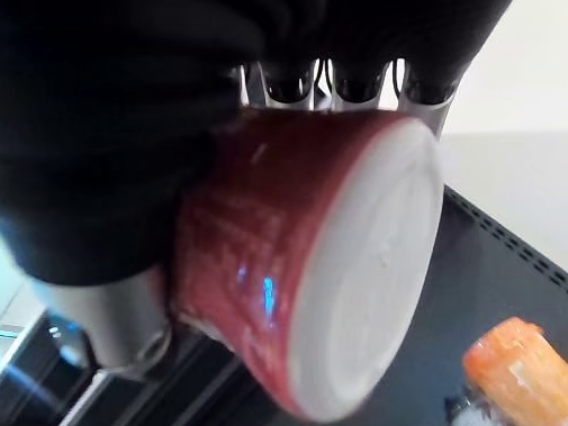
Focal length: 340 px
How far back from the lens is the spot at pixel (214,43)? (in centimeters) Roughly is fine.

5

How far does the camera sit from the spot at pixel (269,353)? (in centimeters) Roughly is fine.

6

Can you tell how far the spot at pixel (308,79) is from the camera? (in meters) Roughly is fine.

0.12

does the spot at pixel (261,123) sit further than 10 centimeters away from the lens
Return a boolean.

false

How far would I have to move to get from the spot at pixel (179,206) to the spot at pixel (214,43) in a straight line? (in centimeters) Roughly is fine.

3

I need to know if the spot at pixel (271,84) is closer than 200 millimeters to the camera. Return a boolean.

true

